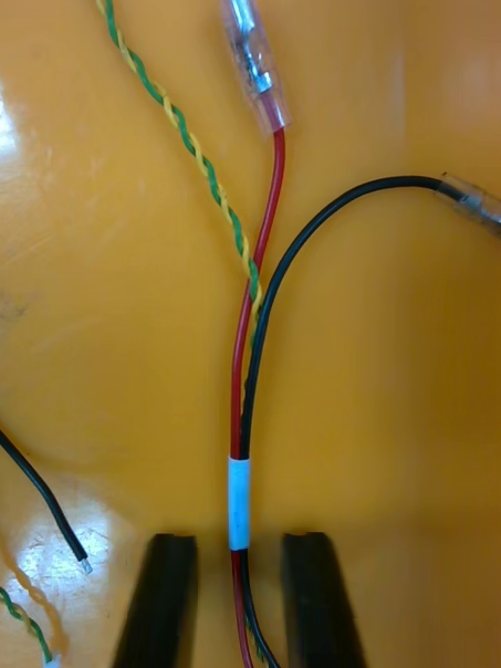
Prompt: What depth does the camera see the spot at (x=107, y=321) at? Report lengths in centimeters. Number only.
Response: 8.8

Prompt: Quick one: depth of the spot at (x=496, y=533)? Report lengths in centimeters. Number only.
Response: 10.3

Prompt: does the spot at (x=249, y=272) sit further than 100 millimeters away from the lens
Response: No

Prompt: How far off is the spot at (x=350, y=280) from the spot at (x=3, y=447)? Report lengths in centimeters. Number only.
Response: 8.1

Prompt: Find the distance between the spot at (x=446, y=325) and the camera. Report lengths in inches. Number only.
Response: 3.5

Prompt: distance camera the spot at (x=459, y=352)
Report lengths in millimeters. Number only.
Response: 91

